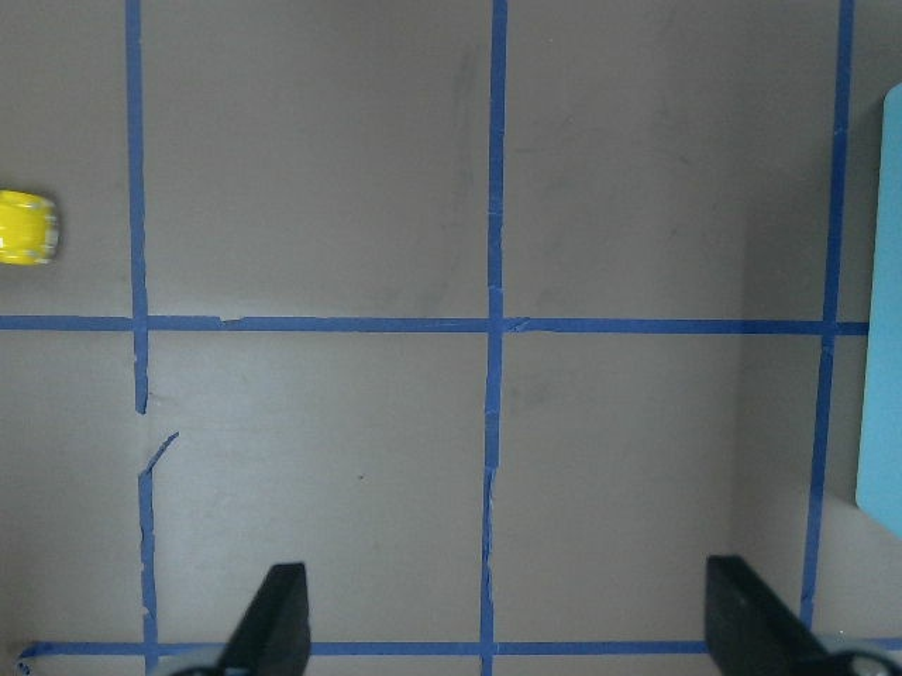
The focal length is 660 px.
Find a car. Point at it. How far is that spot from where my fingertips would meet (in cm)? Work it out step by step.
Where the fingertips would meet: pixel (502, 573), depth ≈ 16.0 cm
Car: pixel (24, 227), depth ≈ 42.8 cm
Forward = object depth − fingertip depth = 42.8 − 16.0 = 26.8 cm
Right of the fingertips ≈ -29.3 cm
Down from the fingertips ≈ -13.0 cm
Straight-line distance = √(forward² + right² + down²) = √(26.8² + (-29.3)² + (-13.0)²) = 41.8 cm
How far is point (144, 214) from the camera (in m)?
0.448
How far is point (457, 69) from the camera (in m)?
0.441
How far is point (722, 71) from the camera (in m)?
0.445
